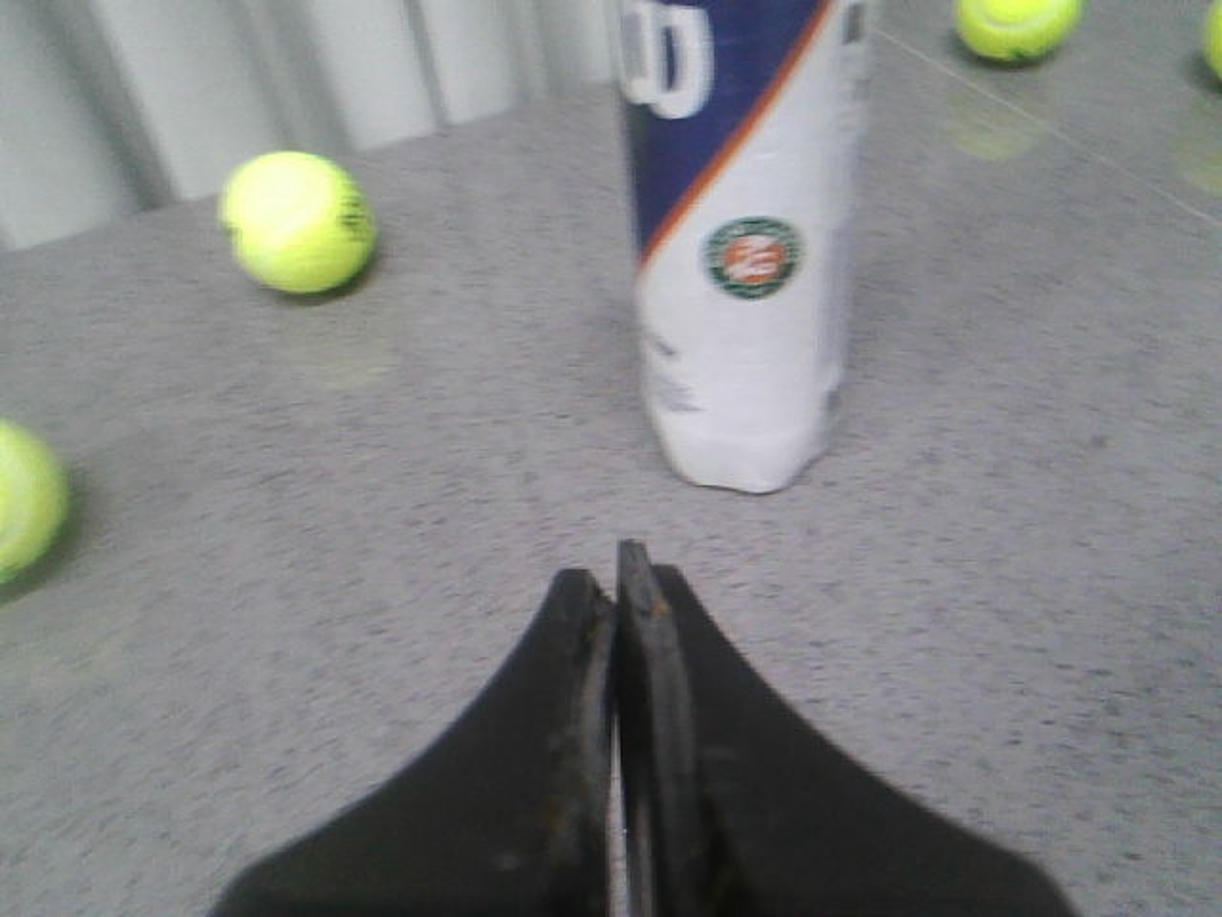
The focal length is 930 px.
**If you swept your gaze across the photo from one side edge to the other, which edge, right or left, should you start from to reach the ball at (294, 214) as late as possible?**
Right.

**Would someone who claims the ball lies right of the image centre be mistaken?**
Yes.

